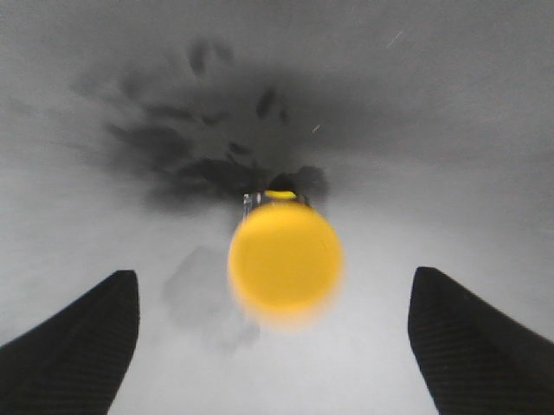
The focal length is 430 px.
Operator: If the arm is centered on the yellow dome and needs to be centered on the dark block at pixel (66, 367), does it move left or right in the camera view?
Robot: Left.
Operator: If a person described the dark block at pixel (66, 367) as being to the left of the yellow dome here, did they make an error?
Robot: No.
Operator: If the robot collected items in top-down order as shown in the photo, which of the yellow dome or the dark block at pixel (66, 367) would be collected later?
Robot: The dark block.
